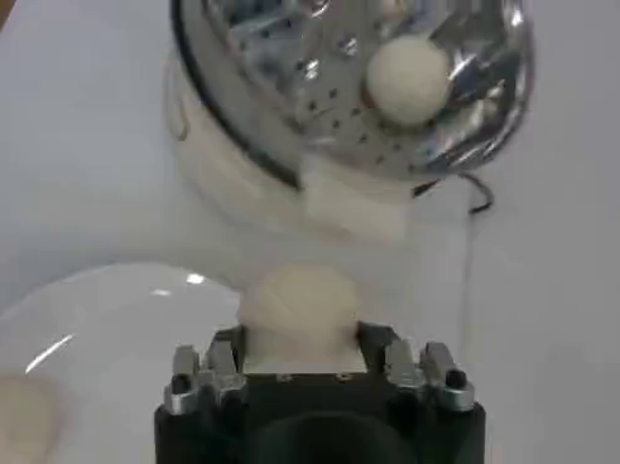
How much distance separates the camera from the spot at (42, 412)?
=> 32.6 centimetres
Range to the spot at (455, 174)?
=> 28.9 centimetres
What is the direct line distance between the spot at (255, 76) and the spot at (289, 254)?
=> 24.1 centimetres
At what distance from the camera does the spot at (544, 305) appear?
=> 61.0 centimetres
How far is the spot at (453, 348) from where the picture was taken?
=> 53.2 centimetres
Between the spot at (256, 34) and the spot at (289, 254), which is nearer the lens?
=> the spot at (256, 34)
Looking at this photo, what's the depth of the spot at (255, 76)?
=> 25.3 centimetres
